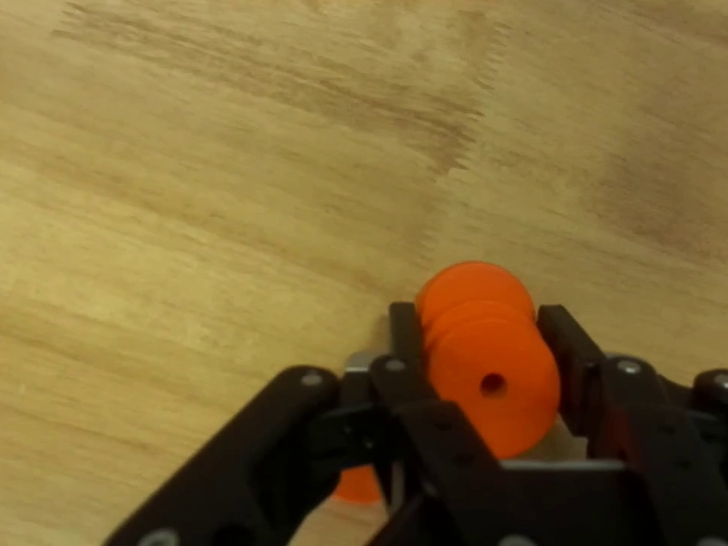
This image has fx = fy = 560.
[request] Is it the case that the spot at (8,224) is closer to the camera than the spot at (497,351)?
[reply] No
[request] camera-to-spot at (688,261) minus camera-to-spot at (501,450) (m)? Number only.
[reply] 0.039
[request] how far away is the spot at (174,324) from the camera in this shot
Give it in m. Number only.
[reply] 0.170
